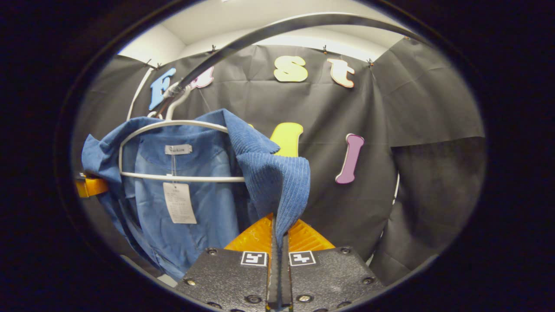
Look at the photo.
1. Distance between the blue corduroy shirt @ (195, 207) and the paper tag @ (179, 203) please
(Unit: inches)
around 1.2 inches
2. How far off is the blue corduroy shirt @ (195, 207) from whoever took this picture? (Unit: inches)
around 6.9 inches
3. Tell me the distance between the camera and the paper tag @ (179, 203). (Unit: inches)
around 6.6 inches
4. Measure the straight-line distance from pixel (211, 209) to pixel (296, 118). (Unit: inches)
around 22.6 inches
5. How far back from the lens is pixel (362, 202)? (Unit: inches)
around 26.0 inches
6. distance camera pixel (309, 130)
(Unit: inches)
around 24.9 inches
7. What's the camera depth reading for pixel (366, 180)? (Unit: inches)
around 26.2 inches
8. closer to camera: pixel (296, 118) or pixel (211, 209)?
pixel (211, 209)
